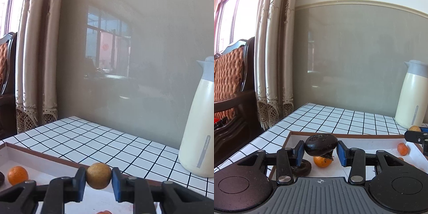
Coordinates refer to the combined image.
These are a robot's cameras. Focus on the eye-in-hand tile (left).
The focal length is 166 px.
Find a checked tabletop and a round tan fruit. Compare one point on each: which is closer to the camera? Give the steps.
Checked tabletop: pixel (103, 141), depth ≈ 47.5 cm
Round tan fruit: pixel (98, 176), depth ≈ 13.0 cm
Depths: 13.0 < 47.5
Closer: round tan fruit
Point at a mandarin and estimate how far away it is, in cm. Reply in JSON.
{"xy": [17, 175], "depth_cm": 25.6}
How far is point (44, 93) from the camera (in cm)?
63.5
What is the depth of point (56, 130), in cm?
52.3
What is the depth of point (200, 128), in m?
0.309
